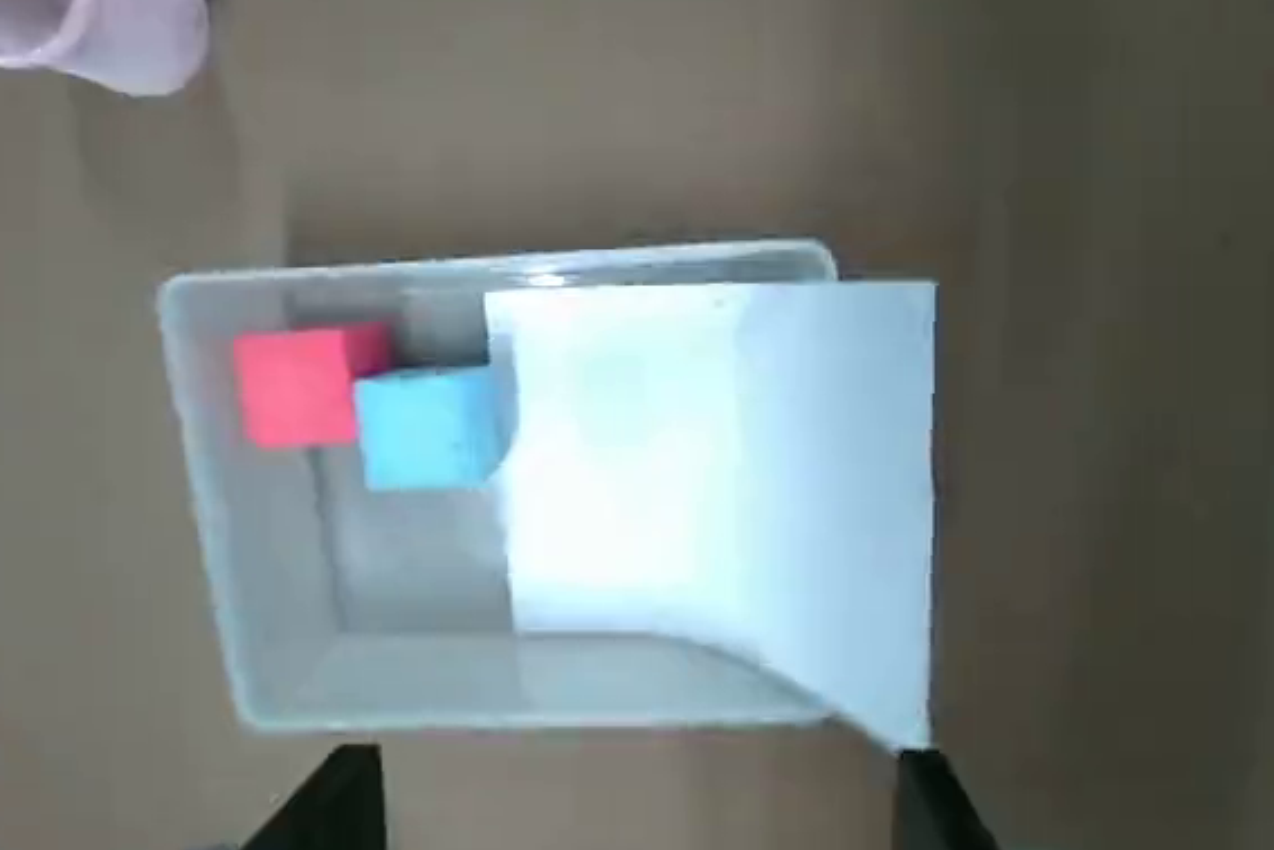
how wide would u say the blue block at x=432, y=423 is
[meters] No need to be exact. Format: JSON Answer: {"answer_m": 0.07}
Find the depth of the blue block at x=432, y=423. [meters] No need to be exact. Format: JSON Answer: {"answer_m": 0.46}
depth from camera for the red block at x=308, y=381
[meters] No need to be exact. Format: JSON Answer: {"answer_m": 0.45}
